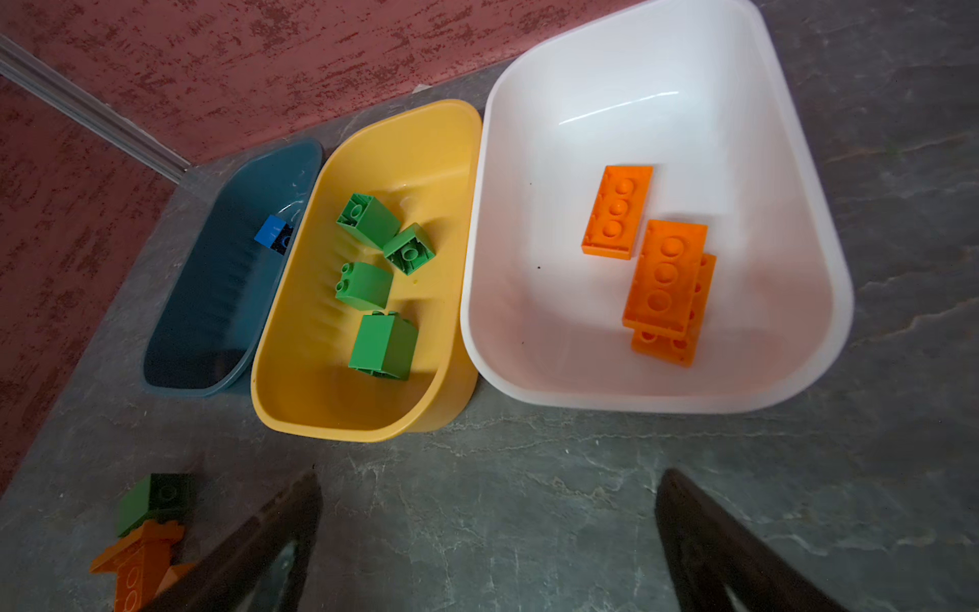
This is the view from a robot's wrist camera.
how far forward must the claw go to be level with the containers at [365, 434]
about 2.9 in
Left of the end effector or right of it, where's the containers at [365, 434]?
left
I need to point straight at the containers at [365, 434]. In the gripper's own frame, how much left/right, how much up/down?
left by 2.4 in and down by 2.3 in
